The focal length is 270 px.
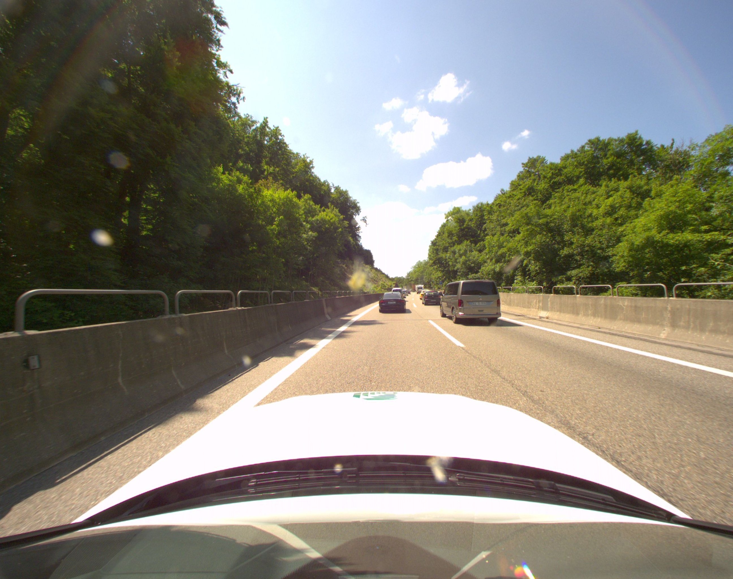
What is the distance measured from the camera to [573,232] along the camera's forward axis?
22028 millimetres

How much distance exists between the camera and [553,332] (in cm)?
931

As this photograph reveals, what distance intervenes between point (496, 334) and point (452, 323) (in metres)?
2.99

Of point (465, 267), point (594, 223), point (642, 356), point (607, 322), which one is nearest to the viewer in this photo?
point (642, 356)

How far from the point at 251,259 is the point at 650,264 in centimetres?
2832

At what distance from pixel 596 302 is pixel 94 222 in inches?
868

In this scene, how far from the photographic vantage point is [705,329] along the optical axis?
6839 millimetres

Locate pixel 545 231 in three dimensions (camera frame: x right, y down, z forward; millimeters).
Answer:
(14634, -4688, 23099)

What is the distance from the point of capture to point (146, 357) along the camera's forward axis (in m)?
3.69

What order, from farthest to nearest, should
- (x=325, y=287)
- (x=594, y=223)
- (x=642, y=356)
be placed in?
(x=325, y=287)
(x=594, y=223)
(x=642, y=356)

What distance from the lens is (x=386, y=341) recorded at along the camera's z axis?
8162mm

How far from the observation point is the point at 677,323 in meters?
7.47

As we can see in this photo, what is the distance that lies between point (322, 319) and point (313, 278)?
165 feet

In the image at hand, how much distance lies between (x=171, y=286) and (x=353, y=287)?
48.7 meters

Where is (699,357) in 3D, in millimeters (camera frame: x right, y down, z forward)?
(6911, 1444, 5784)

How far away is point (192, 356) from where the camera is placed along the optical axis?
4.52 meters

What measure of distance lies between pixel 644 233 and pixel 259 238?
29566 millimetres

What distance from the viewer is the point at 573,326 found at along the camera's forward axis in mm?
10798

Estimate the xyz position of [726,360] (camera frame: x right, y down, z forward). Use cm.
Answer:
(714, 143, 552)

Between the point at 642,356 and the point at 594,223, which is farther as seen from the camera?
the point at 594,223

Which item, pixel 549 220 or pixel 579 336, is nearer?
pixel 579 336

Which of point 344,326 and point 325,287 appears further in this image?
point 325,287

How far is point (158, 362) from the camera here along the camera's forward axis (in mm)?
3858
